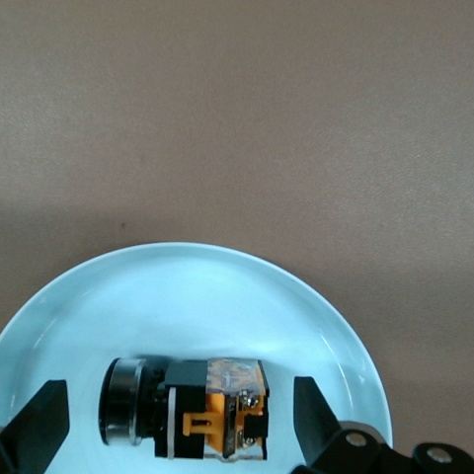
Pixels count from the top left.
On screen, must the blue plate at (186, 297) move down or up to reach the orange switch at (209, 409)? -> Down.
is the robot's hand on the left or right of the orange switch at (209, 409) in this shot? -> Left.
